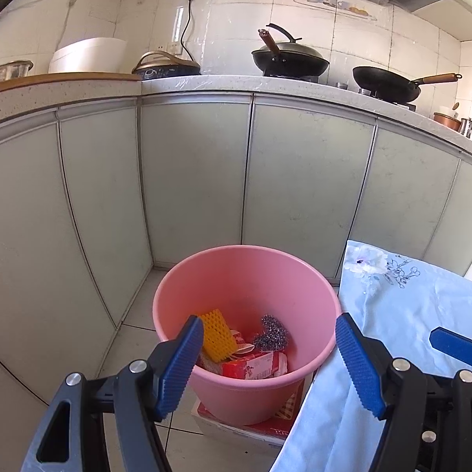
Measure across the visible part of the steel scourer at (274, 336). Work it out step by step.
Actual span ≈ 4.8 cm
Opposite edges: (262, 331), (288, 342)
Apparent span = √((288 - 262)² + (342 - 331)²) = 28 px
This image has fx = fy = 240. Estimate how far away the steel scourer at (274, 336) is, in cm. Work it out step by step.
Distance = focal length · actual span / apparent span = 240 · 4.8 / 28 = 41.1 cm
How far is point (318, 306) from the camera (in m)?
0.321
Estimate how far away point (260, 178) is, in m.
0.758
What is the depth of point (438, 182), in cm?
73.2
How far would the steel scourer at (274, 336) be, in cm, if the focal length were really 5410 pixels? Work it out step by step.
Distance = focal length · actual span / apparent span = 5410 · 4.8 / 28 = 927.4 cm
